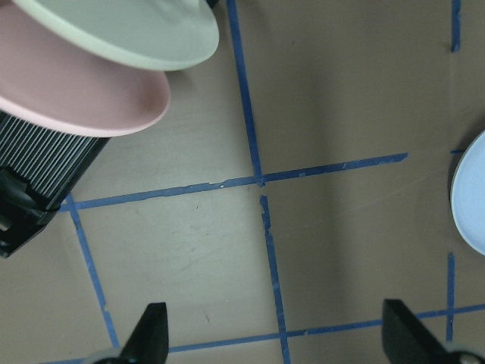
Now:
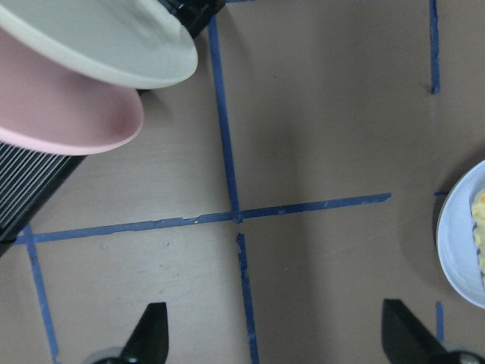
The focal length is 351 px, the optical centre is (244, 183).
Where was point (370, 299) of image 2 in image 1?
[386, 251]
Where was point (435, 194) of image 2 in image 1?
[451, 152]
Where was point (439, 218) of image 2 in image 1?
[455, 175]
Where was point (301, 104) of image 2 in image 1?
[319, 69]
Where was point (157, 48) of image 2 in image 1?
[180, 26]
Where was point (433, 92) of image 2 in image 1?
[452, 51]
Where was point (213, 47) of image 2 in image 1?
[231, 15]
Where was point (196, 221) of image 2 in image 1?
[222, 186]
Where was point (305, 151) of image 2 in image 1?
[324, 115]
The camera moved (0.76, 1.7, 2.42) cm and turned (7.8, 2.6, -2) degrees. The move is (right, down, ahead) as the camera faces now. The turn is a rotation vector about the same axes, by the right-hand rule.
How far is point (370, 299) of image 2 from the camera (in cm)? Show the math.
Match in image 1: (386, 251)
Lens distortion: small
With the camera's turn undone = (386, 251) rotated by (-7.8, -2.6, 2) degrees = (369, 305)
Disparity in y = 305 − 299 = 6 px, too small to triangulate
Depth by eye ≈ 43.9 cm
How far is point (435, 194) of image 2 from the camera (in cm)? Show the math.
Match in image 1: (451, 152)
Lens distortion: small
With the camera's turn undone = (451, 152) rotated by (-7.8, -2.6, 2) degrees = (430, 207)
Disparity in y = 207 − 194 = 13 px
Pixels from centre = 207 − 183 = 24 px
Depth = (focal length × move down − pixels from centre × move ahead) ÷ disparity = (351 × 1.7 − 24 × 2.42) ÷ 13 = (596.7 − 58.08) ÷ 13 = 538.62 ÷ 13 = 41.4 cm
